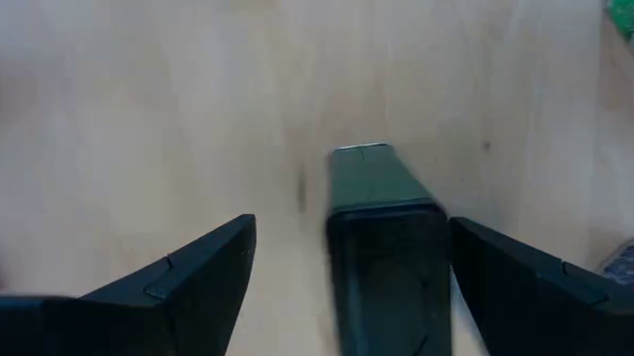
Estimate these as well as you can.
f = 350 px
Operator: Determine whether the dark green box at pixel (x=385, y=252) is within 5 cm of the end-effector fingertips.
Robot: yes
